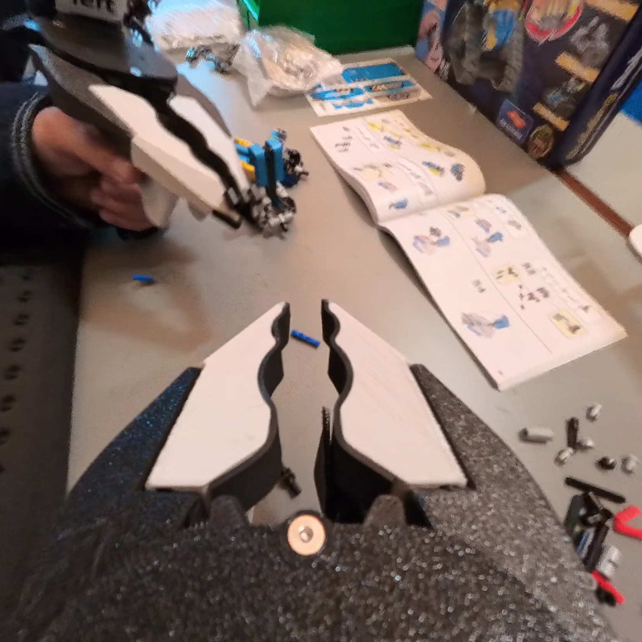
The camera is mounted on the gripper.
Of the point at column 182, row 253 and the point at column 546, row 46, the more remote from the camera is the point at column 546, row 46.
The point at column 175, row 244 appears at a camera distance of 11.5 inches.
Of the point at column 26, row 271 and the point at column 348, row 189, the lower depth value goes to the point at column 26, row 271.
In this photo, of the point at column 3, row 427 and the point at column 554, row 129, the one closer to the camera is the point at column 3, row 427.
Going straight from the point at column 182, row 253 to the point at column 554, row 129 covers 16.1 inches.
